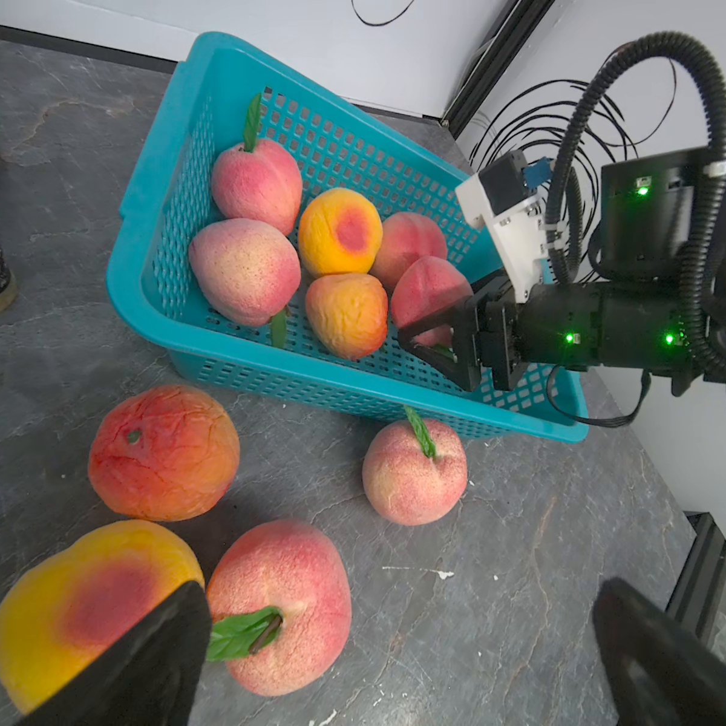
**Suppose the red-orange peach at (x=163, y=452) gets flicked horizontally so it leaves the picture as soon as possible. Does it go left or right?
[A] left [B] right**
[A]

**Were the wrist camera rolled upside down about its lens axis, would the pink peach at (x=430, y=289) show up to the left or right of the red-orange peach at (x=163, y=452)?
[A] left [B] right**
[A]

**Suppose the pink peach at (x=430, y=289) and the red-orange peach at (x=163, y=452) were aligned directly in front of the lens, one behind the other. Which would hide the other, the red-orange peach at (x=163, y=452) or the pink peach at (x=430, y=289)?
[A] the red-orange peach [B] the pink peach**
[A]

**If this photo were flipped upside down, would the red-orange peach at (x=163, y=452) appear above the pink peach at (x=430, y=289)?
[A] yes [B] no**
[A]

